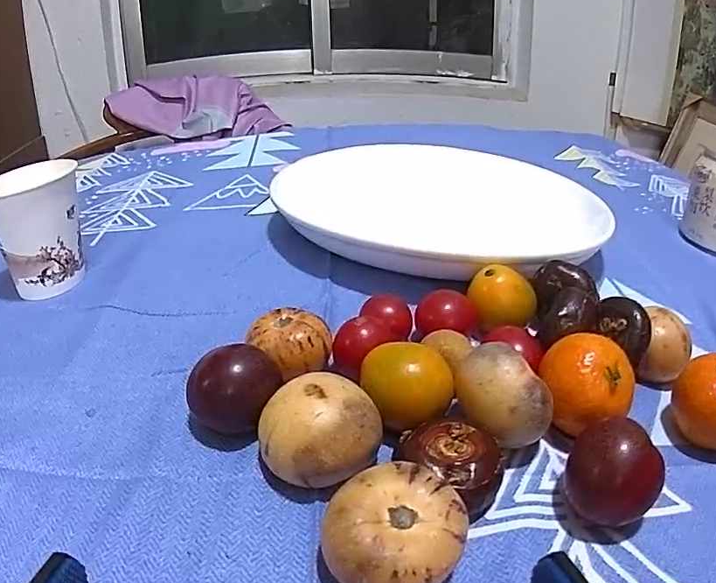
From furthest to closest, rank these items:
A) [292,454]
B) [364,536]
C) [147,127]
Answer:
[147,127] > [292,454] > [364,536]

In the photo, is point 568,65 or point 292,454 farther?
point 568,65

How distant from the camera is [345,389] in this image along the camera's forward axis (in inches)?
7.54

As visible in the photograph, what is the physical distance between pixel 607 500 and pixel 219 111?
1.126 meters

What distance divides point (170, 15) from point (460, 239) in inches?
55.33

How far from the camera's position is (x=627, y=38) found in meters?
1.358

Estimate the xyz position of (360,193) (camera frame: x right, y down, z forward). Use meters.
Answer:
(0.003, -0.085, 0.456)

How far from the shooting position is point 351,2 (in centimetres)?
140.8

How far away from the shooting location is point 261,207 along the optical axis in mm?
450

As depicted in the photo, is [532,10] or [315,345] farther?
[532,10]

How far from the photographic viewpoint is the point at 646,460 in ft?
0.540

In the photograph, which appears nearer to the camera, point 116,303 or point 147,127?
point 116,303

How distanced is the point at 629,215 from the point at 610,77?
1.240 m

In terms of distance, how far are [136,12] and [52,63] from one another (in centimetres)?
28.0

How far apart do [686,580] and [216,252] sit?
0.339 m

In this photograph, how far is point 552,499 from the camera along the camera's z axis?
0.189 meters

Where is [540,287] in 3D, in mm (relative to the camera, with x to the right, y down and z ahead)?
(99, -5, 283)

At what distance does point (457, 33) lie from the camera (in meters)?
1.490

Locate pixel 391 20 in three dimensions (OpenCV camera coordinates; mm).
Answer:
(112, -808, 1449)

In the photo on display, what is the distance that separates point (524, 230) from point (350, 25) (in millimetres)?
1273

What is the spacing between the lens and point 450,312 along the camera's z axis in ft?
0.863

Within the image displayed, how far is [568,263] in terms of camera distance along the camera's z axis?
0.926 ft

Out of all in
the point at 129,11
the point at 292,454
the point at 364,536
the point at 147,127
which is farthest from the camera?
the point at 129,11
